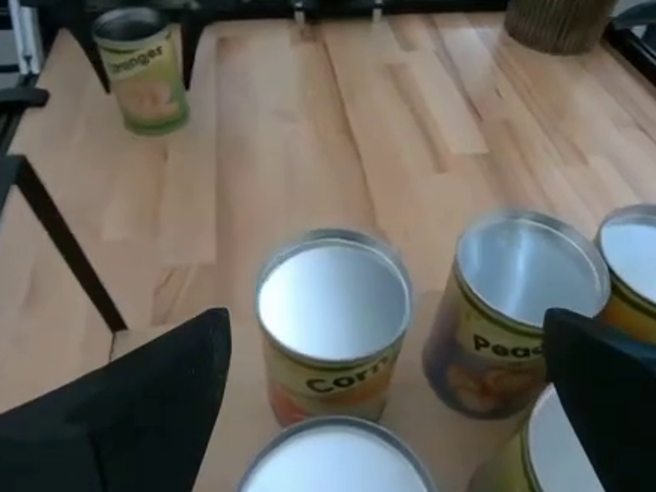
The distance from the camera to the cans at 333,306 is 20.4 centimetres.
As far as I can tell, point 128,373 is 7.5 centimetres from the camera.
From the lens, point 185,422 is about 8.4 centimetres away.
Of point 194,294 and point 295,3, the camera is closer to point 194,294.
Straight-line distance, the cans at 333,306 to point 151,30: 35.7 centimetres.
